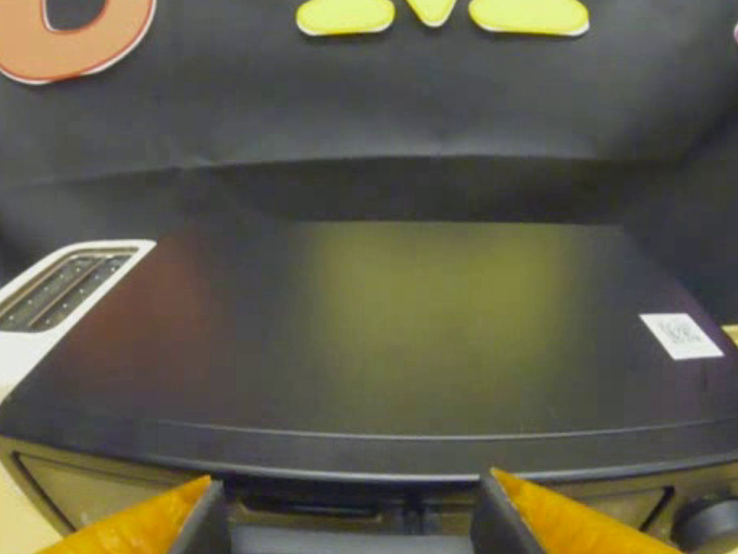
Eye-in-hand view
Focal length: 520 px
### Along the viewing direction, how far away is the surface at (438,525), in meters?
0.148

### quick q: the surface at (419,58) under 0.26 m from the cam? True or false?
False

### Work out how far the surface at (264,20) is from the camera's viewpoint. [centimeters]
53.6

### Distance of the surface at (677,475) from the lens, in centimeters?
13.5

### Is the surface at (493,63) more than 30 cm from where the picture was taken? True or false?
True

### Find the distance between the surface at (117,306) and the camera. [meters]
0.245

